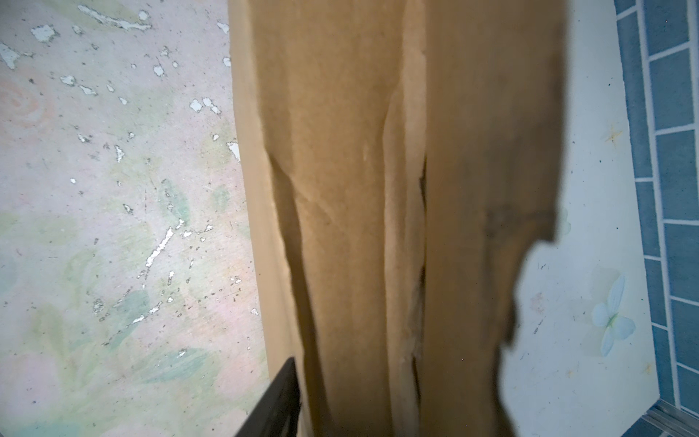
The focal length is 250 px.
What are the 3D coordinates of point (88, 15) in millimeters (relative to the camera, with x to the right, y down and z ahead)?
(-179, -135, 166)

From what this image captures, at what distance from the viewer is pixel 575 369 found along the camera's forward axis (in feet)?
1.189

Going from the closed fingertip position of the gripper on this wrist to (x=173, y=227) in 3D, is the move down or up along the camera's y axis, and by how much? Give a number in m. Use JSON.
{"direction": "up", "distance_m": 0.051}

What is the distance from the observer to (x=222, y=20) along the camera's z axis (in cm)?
18.9

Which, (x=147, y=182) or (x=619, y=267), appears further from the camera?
(x=619, y=267)

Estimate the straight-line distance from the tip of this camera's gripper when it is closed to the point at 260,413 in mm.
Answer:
37

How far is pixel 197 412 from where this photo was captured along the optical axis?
21.2cm

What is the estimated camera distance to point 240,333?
0.709 feet

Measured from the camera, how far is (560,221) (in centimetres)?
32.1

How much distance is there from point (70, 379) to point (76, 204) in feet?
0.402

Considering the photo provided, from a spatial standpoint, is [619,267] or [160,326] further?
[619,267]

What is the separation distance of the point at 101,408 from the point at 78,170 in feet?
0.557

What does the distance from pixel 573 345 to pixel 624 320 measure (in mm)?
115

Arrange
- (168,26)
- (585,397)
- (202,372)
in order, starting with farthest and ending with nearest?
(585,397)
(202,372)
(168,26)

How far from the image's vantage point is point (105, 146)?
0.176 meters

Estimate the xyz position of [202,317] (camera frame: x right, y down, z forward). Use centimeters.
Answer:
(-12.8, 6.9, 20.6)

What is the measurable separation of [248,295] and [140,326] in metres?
0.081

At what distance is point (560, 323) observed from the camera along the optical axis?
341mm

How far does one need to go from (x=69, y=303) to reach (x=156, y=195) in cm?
9.4

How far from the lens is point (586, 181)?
328mm

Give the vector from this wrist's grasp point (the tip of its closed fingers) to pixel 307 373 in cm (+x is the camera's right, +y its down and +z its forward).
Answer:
(-2.0, 0.9, 1.4)

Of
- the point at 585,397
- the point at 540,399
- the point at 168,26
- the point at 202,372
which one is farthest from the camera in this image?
the point at 585,397

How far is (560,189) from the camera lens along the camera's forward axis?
316 millimetres

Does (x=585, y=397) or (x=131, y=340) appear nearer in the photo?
(x=131, y=340)

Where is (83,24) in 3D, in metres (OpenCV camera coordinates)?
(-0.183, -0.129, 0.166)

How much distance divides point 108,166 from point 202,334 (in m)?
0.138

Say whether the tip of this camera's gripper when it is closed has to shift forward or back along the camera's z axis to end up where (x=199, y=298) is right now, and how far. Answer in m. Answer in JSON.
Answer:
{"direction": "forward", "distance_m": 0.109}
